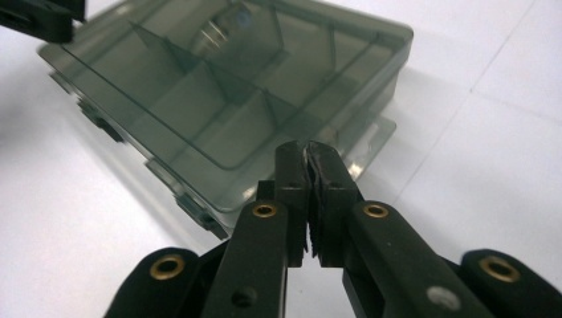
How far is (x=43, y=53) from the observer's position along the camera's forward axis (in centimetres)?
18.8

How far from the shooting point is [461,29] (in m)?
0.200

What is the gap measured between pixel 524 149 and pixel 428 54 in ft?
0.274

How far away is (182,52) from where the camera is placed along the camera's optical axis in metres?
0.190

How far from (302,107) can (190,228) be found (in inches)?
3.80

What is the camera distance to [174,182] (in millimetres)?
140

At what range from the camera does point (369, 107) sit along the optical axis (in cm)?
14.5

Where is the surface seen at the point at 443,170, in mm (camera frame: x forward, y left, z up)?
(155, -88, -6)

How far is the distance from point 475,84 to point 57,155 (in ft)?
0.990

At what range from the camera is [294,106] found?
14.2 cm

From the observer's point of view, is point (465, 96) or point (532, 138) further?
point (465, 96)

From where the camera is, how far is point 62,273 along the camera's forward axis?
0.173 meters

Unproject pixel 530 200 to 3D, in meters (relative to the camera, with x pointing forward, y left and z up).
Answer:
(0.139, -0.121, -0.020)

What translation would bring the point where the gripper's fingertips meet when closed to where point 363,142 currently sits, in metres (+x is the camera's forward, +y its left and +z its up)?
(0.023, -0.030, 0.014)

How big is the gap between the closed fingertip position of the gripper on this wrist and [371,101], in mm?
59

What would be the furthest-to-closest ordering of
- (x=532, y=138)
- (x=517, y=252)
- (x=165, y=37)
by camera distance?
(x=165, y=37) → (x=532, y=138) → (x=517, y=252)

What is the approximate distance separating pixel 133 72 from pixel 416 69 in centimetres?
19.3

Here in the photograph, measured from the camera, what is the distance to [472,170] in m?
0.152

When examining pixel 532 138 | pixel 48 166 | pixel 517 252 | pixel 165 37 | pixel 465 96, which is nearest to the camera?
pixel 517 252

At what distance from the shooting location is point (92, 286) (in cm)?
16.5

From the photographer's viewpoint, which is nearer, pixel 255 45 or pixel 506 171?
pixel 506 171

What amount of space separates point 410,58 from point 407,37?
2.34 inches

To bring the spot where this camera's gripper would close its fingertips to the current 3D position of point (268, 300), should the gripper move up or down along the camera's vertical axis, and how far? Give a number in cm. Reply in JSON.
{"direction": "down", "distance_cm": 1.7}

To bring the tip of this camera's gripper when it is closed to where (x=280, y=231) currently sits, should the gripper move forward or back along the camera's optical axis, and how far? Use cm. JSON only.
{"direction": "back", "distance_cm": 4.8}

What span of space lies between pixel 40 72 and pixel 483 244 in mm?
391

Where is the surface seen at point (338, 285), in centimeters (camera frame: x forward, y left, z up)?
(13.8, -2.8, -6.1)
